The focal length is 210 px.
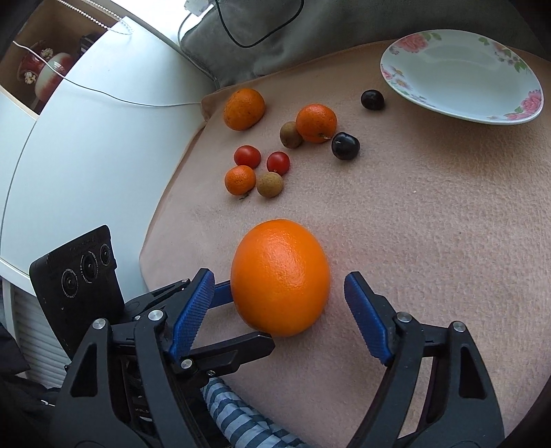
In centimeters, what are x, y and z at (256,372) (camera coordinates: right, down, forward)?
(-1.6, 12.5, 13.8)

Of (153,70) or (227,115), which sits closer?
(227,115)

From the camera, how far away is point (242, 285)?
0.11 metres

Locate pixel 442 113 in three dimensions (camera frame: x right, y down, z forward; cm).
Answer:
(11.5, -7.2, 9.9)

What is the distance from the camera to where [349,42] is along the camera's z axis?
0.21 m

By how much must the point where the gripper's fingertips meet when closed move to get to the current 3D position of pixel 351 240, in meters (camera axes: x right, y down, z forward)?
(0.052, -0.021, 0.014)

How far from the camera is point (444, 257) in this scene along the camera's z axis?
0.10 m

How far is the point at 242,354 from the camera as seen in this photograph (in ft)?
0.32

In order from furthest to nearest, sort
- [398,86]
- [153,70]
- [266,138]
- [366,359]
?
[153,70]
[266,138]
[398,86]
[366,359]

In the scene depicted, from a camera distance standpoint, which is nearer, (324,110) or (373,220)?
(373,220)

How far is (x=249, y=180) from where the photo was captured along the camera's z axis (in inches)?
9.19

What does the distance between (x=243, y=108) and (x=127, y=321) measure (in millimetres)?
298

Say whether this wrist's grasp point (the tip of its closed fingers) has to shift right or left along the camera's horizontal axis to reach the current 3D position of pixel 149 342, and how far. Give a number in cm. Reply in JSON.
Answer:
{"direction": "left", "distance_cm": 4.5}

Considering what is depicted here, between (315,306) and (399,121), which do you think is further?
(399,121)

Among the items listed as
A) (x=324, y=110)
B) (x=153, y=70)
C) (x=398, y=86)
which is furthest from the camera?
(x=153, y=70)

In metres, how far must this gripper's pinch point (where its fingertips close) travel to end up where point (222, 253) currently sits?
0.11

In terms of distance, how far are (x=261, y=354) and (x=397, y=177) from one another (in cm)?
15.1

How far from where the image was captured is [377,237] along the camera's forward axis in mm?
132

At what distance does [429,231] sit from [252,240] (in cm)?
11.3

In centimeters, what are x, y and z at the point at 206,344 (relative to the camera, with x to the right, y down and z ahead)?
(-7.2, 13.2, 18.2)

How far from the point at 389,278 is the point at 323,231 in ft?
0.21

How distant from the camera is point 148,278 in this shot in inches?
13.04

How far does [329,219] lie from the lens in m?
0.16

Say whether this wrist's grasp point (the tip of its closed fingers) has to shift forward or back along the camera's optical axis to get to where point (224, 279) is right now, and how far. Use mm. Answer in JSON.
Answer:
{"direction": "forward", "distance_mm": 76}

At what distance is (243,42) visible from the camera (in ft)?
0.93

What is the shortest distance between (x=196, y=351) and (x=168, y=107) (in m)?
0.48

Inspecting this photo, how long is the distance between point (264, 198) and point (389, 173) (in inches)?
5.01
